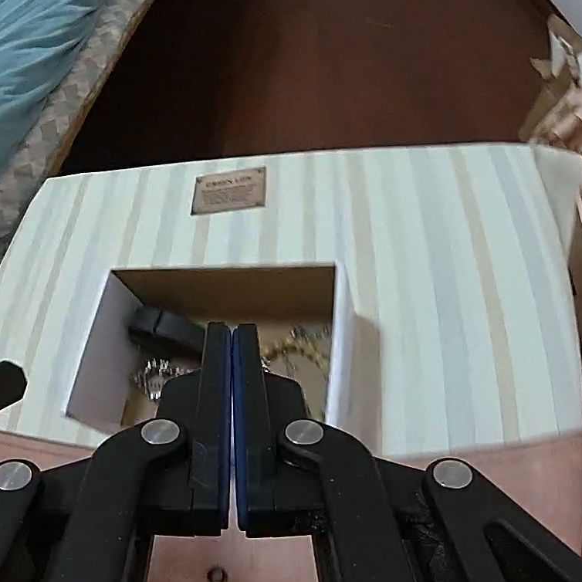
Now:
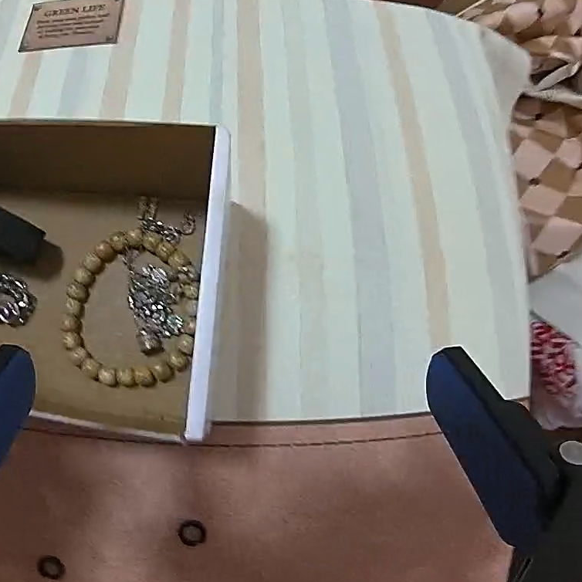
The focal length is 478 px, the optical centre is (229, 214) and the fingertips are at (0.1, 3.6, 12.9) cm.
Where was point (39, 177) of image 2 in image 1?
[216, 303]
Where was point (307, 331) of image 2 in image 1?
[409, 395]
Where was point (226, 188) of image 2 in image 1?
[347, 303]
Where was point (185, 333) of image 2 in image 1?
[325, 402]
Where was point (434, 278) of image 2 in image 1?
[501, 350]
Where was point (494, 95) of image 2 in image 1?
[545, 203]
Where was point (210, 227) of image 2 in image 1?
[336, 325]
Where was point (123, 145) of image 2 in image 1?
[276, 280]
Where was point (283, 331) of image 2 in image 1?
[392, 396]
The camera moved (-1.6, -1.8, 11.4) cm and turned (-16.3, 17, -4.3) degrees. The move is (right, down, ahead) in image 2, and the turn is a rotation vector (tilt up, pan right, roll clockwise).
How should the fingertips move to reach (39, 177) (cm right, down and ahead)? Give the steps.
In image 1: (216, 303)
Lens distortion: too large to triangulate
Estimated depth ~ 23.8 cm
Right of the camera ~ -10.1 cm
Down from the camera ~ -2.0 cm
From the fingertips = (right, down, depth) - fingertips = (-10.1, -2.0, 23.8) - (0.1, 3.6, 12.9) = (-10.2, -5.6, 10.9) cm
Would the fingertips close on that exact spot? no
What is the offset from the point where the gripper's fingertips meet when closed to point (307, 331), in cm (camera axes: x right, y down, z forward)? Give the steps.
In image 1: (409, 395)
Lens distortion: too large to triangulate
Estimated depth ~ 22.6 cm
Right of the camera ~ 3.8 cm
Down from the camera ~ 5.7 cm
From the fingertips = (right, down, depth) - fingertips = (3.8, 5.7, 22.6) - (0.1, 3.6, 12.9) = (3.7, 2.1, 9.7) cm
Would the fingertips close on that exact spot? no
